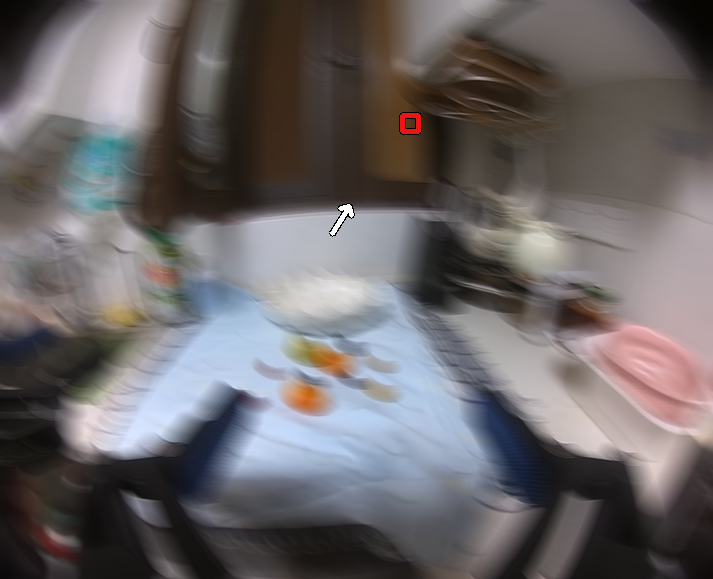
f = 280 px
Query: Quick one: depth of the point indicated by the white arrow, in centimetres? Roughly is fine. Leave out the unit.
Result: 81
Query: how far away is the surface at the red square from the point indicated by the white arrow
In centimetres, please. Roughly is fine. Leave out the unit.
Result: 36
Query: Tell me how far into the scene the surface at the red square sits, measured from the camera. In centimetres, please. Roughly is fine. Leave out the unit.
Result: 75
